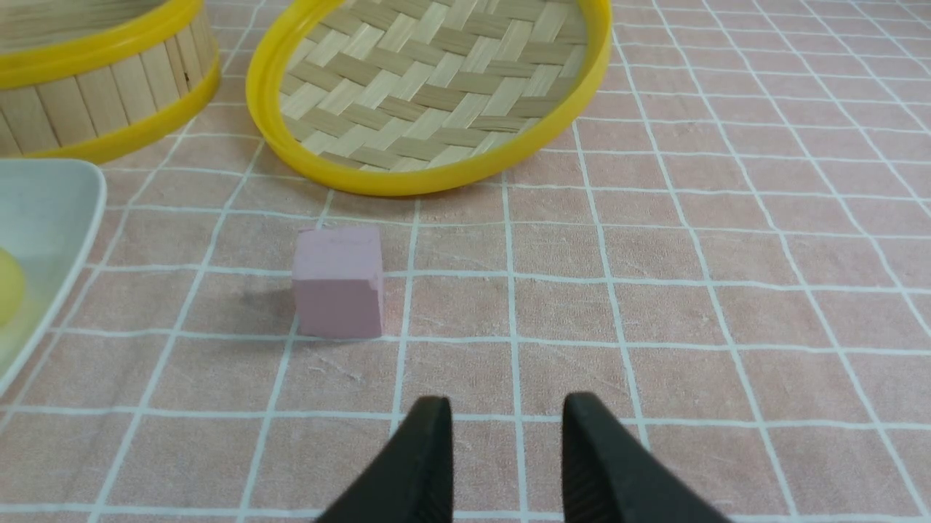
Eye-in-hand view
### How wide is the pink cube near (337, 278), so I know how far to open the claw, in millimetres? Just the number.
35

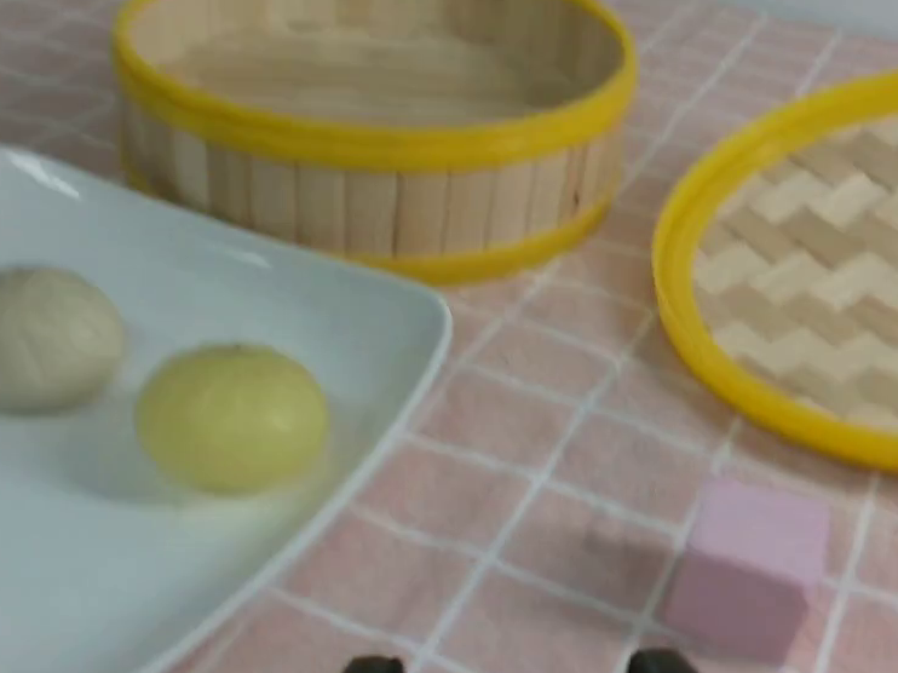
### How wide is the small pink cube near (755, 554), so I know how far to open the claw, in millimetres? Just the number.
33

